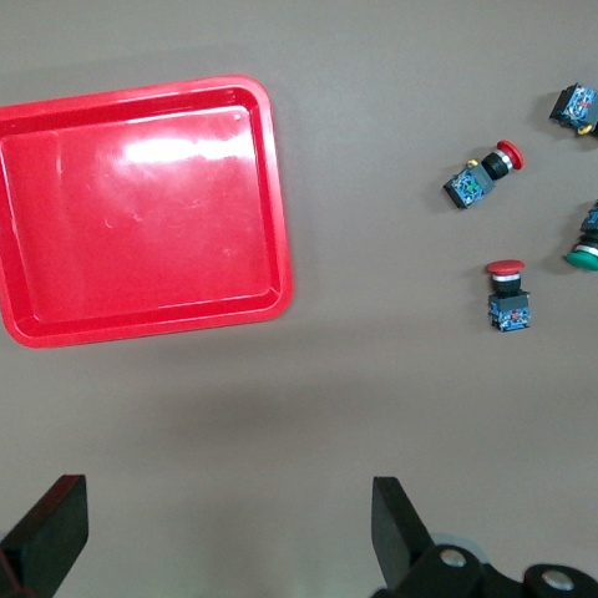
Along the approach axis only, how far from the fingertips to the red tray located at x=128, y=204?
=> 40.2 centimetres more.
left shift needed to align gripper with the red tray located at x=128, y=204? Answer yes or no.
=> yes
